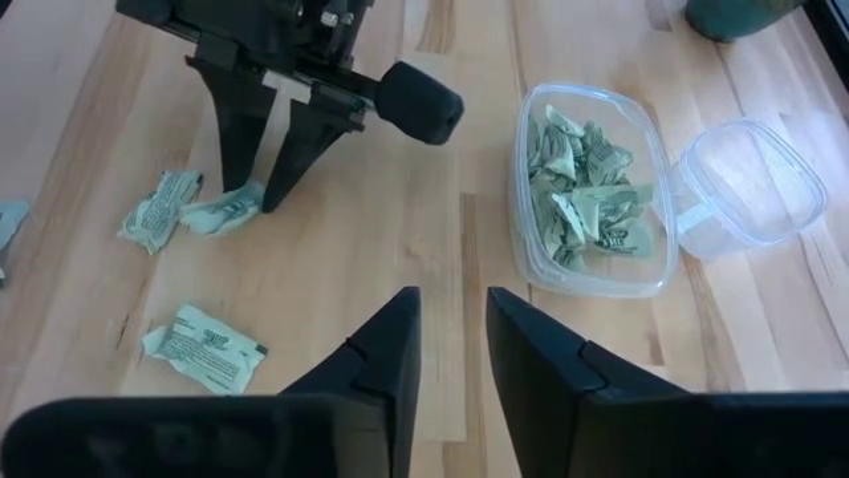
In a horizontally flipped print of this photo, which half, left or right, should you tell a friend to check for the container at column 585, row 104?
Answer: left
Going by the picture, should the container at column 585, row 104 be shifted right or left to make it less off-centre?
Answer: left
